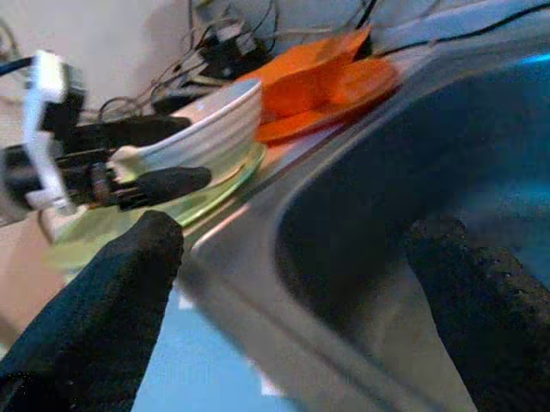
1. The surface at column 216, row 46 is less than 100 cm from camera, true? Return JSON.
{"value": true}
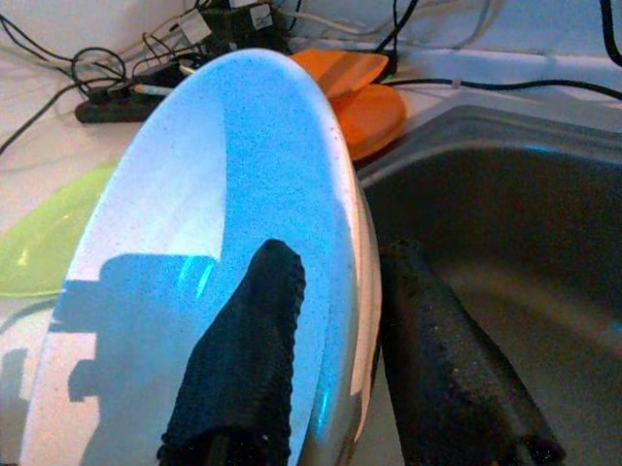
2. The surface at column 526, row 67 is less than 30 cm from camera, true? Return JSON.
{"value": false}
